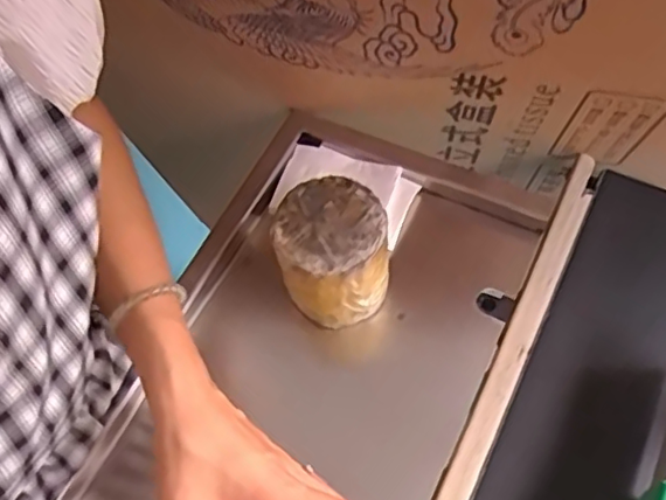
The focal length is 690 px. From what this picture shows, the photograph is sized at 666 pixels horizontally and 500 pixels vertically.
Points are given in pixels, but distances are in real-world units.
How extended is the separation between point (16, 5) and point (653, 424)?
47.9 cm

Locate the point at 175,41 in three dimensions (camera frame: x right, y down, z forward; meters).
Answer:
(-0.145, -0.192, 0.634)

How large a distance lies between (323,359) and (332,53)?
371 mm

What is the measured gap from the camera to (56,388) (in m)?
0.38

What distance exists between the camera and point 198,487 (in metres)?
0.38

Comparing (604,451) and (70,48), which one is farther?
(604,451)

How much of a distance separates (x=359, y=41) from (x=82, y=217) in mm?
243

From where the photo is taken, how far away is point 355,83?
57.3 centimetres

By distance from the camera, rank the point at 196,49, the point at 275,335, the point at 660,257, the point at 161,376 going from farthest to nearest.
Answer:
the point at 275,335 > the point at 196,49 > the point at 660,257 > the point at 161,376

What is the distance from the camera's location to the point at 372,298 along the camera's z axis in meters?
0.53

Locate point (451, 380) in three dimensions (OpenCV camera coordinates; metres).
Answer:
(0.124, 0.137, 0.721)

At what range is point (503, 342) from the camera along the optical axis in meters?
0.54

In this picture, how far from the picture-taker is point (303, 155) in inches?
24.15

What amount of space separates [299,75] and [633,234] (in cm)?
31.7

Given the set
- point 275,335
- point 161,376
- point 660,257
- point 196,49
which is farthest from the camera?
point 275,335

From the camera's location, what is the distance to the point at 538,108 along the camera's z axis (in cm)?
55.2

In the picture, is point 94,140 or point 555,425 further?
point 555,425

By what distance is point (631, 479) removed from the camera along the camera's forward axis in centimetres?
48.6

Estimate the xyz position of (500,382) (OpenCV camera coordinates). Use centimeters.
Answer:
(12.9, 10.2, 53.1)

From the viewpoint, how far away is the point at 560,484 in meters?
0.52

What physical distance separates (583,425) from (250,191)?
0.34 meters

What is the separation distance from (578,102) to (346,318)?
9.61 inches

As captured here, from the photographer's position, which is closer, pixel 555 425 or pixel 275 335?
pixel 555 425
